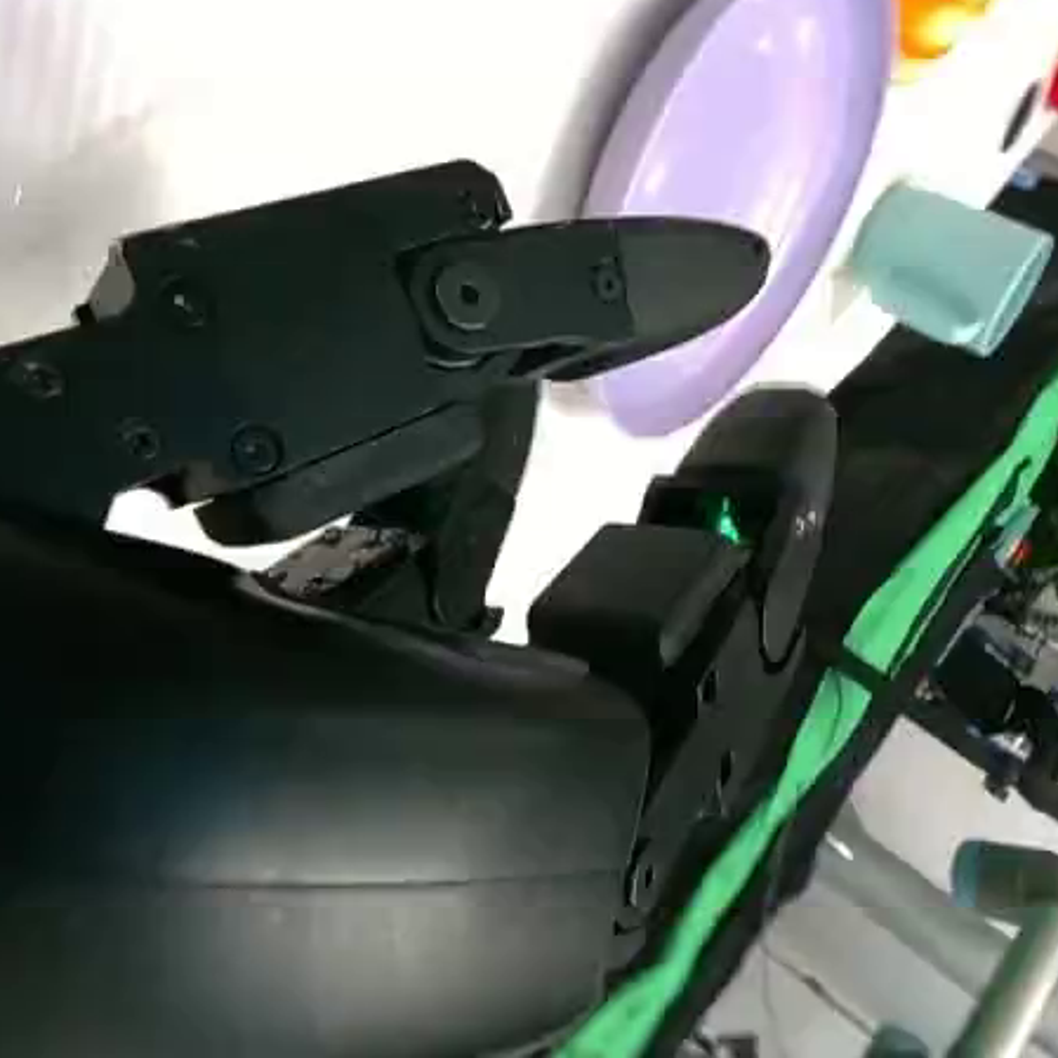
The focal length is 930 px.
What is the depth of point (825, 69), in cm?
38.1
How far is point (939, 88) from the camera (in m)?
0.536
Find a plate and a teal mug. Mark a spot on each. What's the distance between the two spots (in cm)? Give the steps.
Plate: pixel (736, 163), depth ≈ 37.3 cm
Teal mug: pixel (936, 265), depth ≈ 53.0 cm
Offset in the image plane ≈ 12.7 cm
Depth offset = 53.0 - 37.3 = 15.7 cm
Total distance = sqrt(offset in the image plane^2 + depth offset^2) = sqrt(12.7^2 + 15.7^2) = 20.2 cm
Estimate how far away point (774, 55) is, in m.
0.352
